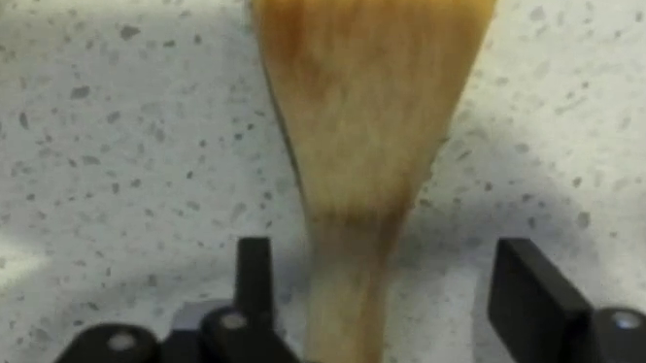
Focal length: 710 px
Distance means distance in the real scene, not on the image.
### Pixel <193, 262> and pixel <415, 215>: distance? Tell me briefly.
roughly 59 mm

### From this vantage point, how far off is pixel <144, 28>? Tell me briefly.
About 171 mm from the camera.

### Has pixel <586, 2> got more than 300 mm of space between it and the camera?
no

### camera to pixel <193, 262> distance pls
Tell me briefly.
188 mm from the camera.

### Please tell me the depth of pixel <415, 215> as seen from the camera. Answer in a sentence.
I'd estimate 185 mm.

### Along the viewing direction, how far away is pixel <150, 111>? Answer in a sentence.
I'd estimate 177 mm.

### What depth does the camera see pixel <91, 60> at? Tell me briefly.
Maybe 173 mm.

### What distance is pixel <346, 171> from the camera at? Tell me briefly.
171 mm from the camera.

